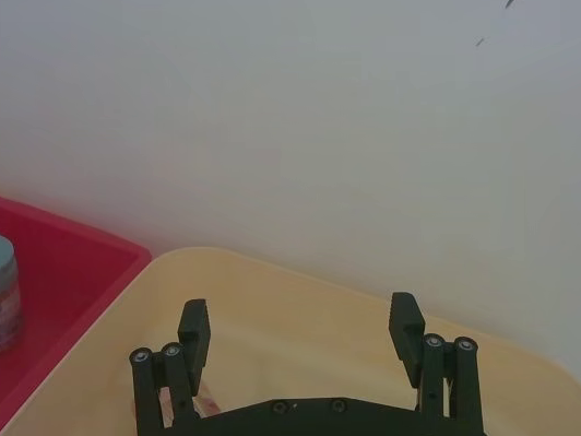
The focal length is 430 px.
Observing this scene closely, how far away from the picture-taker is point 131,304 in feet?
0.975

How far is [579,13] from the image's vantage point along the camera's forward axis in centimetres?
25.7

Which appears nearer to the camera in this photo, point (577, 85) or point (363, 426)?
point (363, 426)

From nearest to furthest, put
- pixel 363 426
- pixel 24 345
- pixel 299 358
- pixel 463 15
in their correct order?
1. pixel 363 426
2. pixel 463 15
3. pixel 24 345
4. pixel 299 358

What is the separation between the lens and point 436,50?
273mm

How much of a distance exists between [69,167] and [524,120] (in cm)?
36.9

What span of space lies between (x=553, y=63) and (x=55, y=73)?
14.17 inches

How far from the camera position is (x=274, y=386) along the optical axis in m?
0.343

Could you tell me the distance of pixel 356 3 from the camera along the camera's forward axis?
0.866 ft

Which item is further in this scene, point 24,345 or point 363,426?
point 24,345

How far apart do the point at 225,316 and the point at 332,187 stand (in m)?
0.149

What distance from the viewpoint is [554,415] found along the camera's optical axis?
33.1 centimetres

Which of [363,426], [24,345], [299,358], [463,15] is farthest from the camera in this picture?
[299,358]

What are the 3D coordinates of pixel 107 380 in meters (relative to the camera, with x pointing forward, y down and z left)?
(0.284, 0.110, 0.124)

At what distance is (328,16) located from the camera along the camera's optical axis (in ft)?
0.885

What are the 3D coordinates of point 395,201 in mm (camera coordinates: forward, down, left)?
(327, -12, -80)

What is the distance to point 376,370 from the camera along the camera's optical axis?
36.6 centimetres

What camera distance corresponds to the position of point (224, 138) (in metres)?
0.331

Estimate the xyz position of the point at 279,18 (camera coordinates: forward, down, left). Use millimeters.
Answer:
(277, -128, 7)

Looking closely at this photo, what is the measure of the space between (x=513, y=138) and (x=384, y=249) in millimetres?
123

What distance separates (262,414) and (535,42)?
27.1 cm

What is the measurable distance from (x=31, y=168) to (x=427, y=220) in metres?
0.349

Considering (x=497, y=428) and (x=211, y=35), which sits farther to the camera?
(x=497, y=428)
